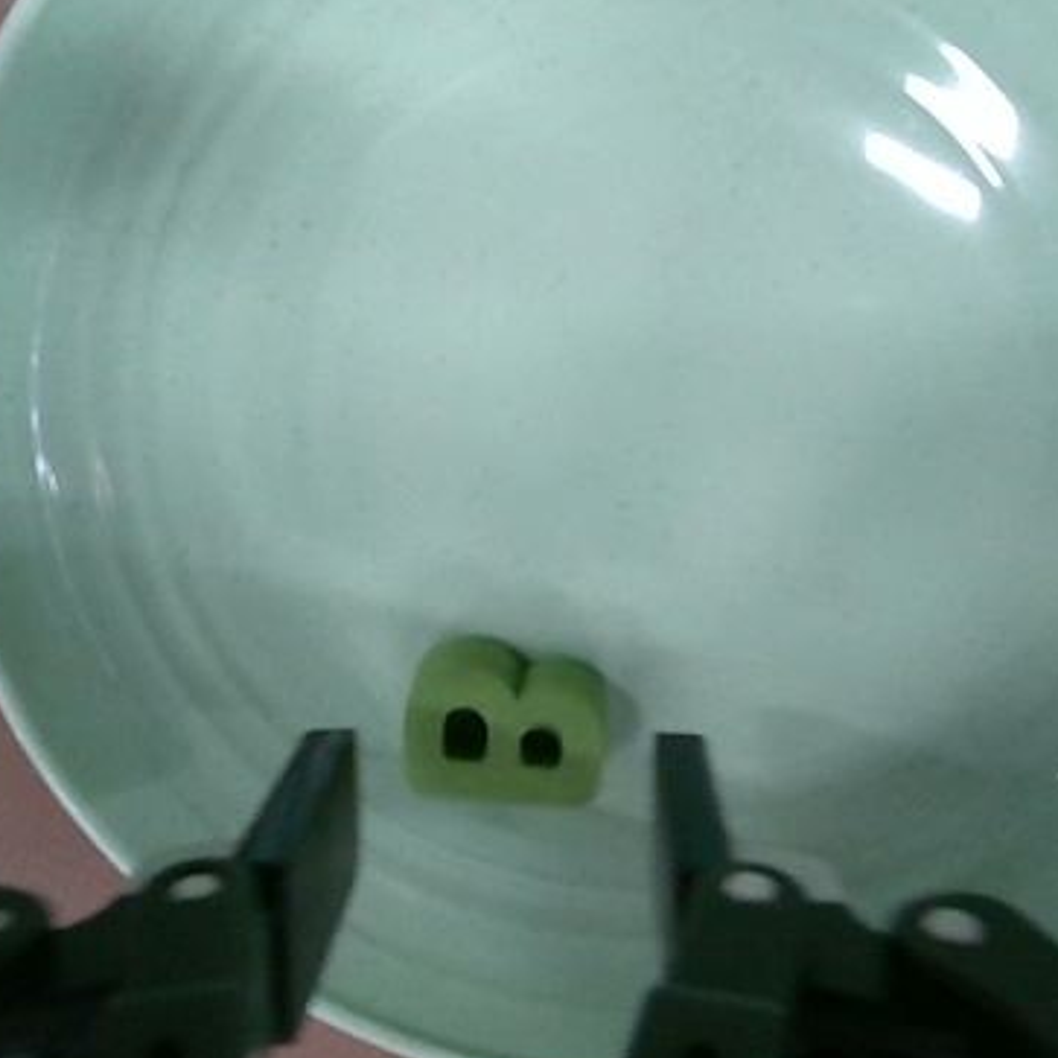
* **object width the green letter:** 0.031 m
